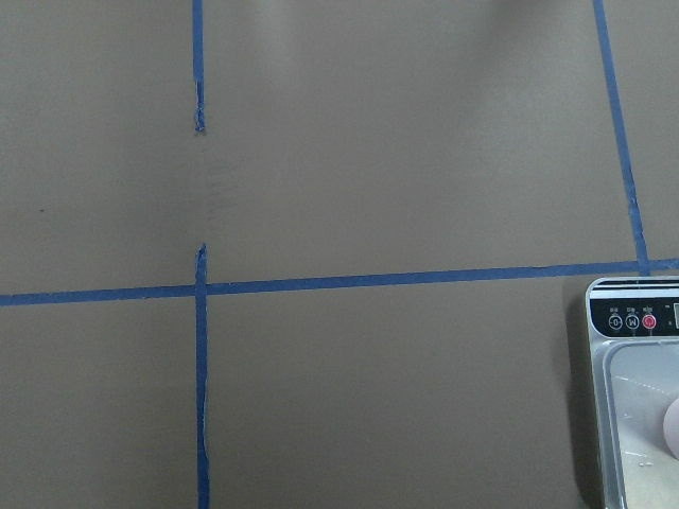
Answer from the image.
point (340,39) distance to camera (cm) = 48.1
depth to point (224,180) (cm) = 45.6
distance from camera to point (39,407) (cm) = 42.1
